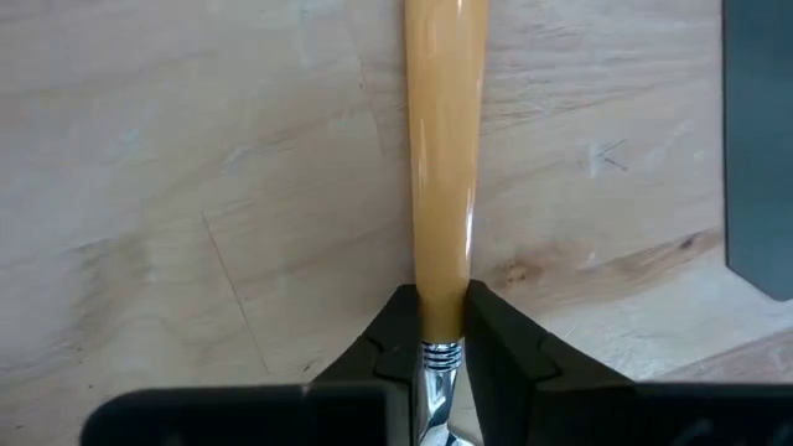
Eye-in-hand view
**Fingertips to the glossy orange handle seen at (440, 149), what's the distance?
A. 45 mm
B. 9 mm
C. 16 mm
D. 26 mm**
A. 45 mm

